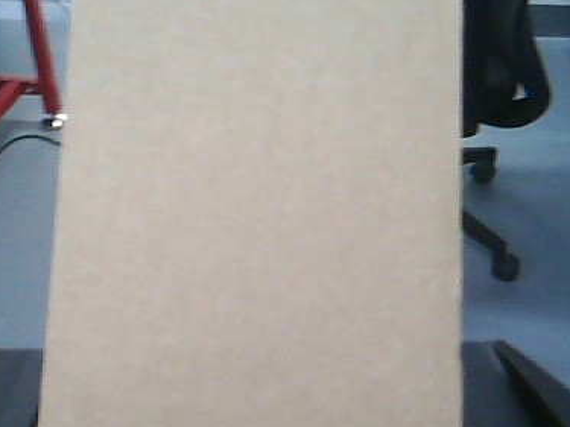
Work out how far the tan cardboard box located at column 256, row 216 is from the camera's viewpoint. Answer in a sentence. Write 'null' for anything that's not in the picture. In camera coordinates, the tan cardboard box located at column 256, row 216 has a depth of 8.0cm.
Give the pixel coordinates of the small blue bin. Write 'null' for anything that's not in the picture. null
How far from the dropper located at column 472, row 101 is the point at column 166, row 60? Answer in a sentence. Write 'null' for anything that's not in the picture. null
